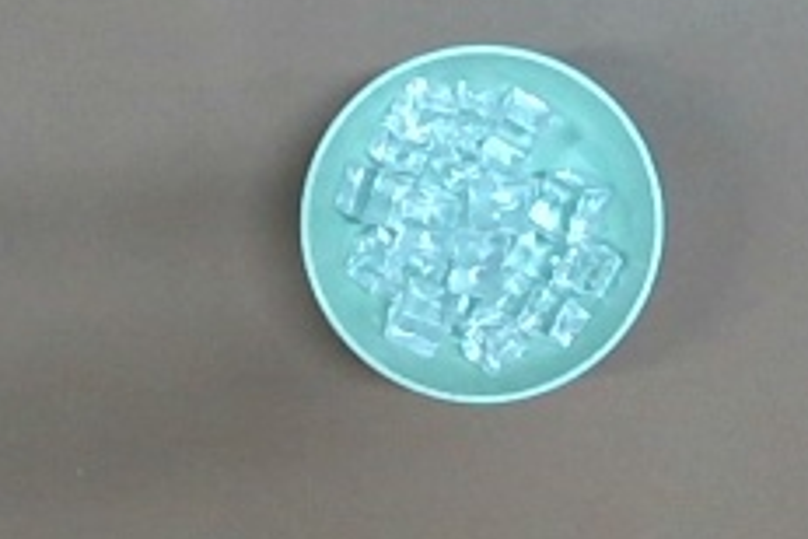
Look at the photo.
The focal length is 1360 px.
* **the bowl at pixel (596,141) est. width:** 13.7 cm
